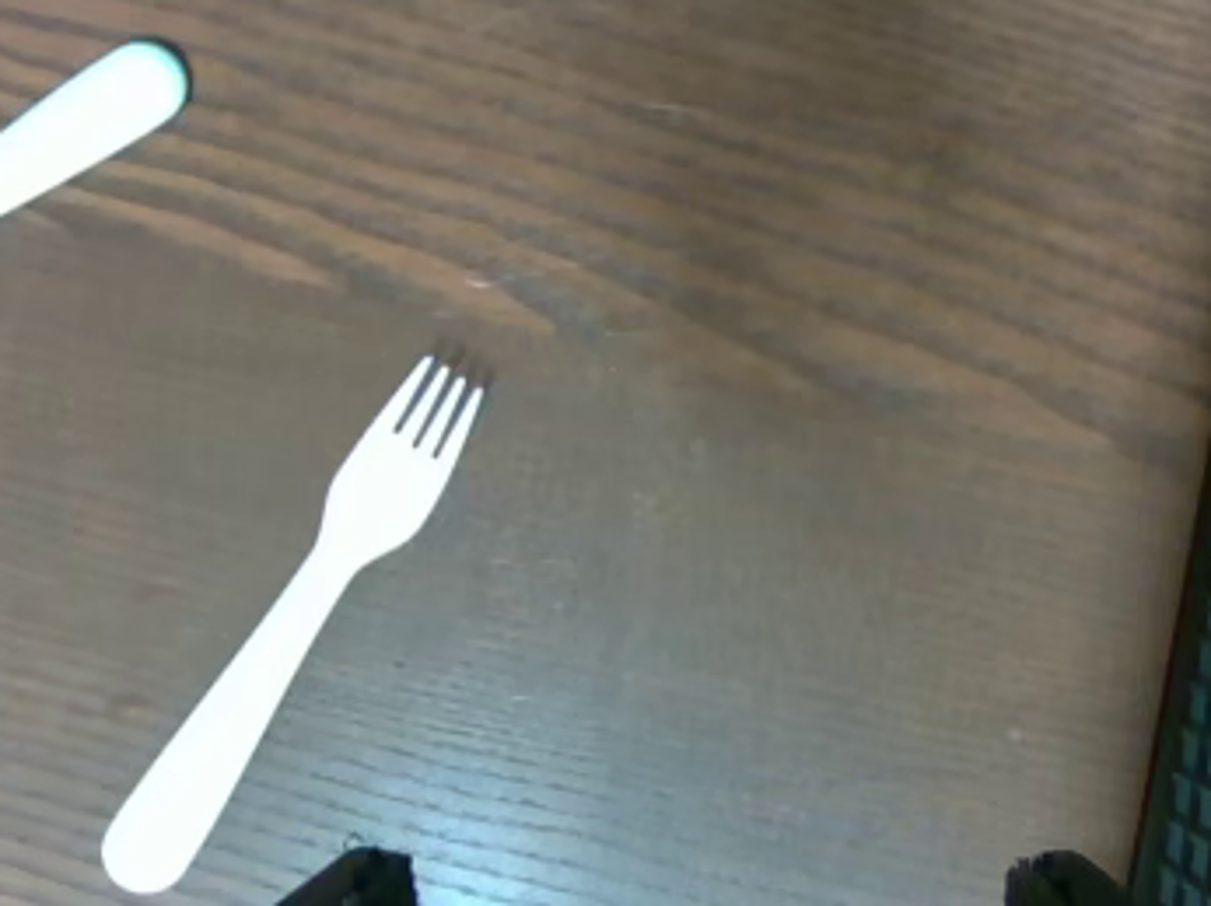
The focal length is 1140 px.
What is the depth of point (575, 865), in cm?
31.0
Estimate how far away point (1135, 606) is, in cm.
32.3
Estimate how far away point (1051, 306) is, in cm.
32.3
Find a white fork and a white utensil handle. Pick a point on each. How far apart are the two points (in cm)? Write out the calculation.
White fork: at (397, 466), depth ≈ 30.6 cm
White utensil handle: at (180, 799), depth ≈ 30.2 cm
Offset in the image plane ≈ 10.6 cm
Depth offset = 30.6 − 30.2 = 0.4 cm
Distance = √(offset in the image plane² + depth offset²) = √(10.6² + 0.4²) = 10.6 cm
